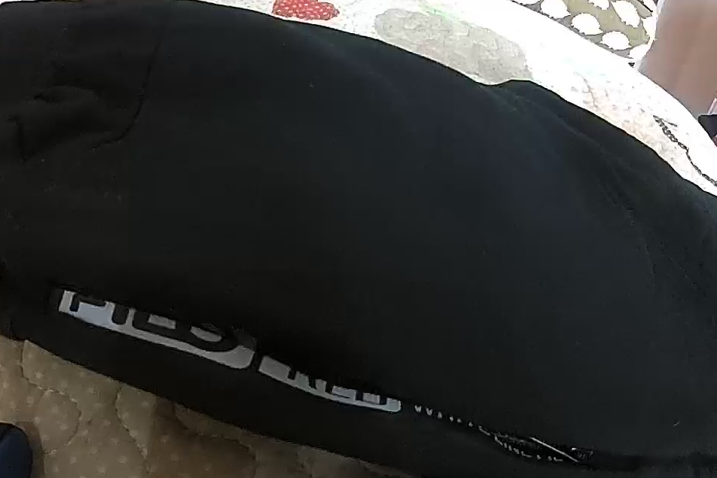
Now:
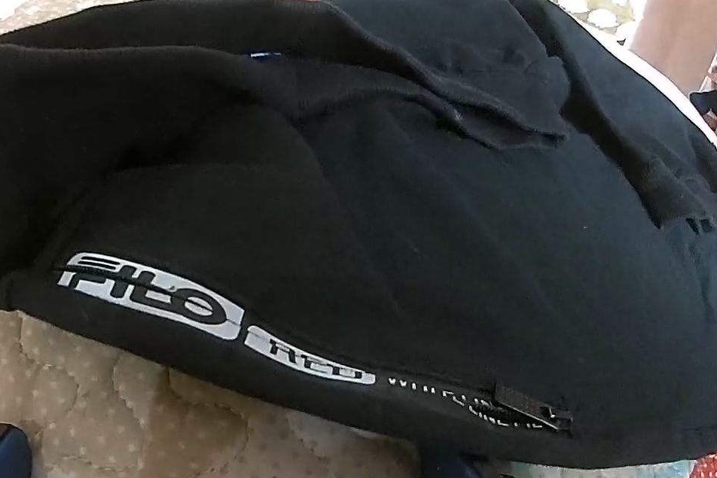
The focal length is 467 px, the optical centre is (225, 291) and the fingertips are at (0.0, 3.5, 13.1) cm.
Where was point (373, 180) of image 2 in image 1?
[391, 206]
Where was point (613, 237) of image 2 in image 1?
[626, 261]
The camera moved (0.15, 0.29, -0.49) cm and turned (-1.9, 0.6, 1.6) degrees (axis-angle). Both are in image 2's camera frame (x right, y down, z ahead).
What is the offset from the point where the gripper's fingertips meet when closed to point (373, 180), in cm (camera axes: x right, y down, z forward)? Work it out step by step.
In image 1: (391, 206)
Lens distortion: small
Corrected for the turn = (391, 206) rotated by (1.9, -0.6, -1.6) degrees = (384, 186)
Shift in x = 384 − 373 = 11 px
Pixels from centre = 384 − 225 = 159 px
Depth = (focal length × move right − pixels from centre × move ahead) / shift = (467 × 0.15 − 159 × (-0.49)) / 11 = (70.05 − (-77.91)) / 11 = 147.96 / 11 = 13.5 cm
Right of the camera ≈ 4.5 cm
Down from the camera ≈ -3.4 cm
From the fingertips = (right, down, depth) − fingertips = (4.5, -3.4, 13.5) − (0.0, 3.5, 13.1) = (4.5, -6.9, 0.4) cm
Between the fingers? no
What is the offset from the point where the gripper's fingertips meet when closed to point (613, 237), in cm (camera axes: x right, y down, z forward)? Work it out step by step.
In image 1: (626, 261)
Lens distortion: too large to triangulate
Estimated depth ≈ 14.2 cm
Right of the camera ≈ 16.0 cm
Down from the camera ≈ -2.2 cm
From the fingertips = (right, down, depth) − fingertips = (16.0, -2.2, 14.2) − (0.0, 3.5, 13.1) = (16.0, -5.7, 1.1) cm
Between the fingers? no
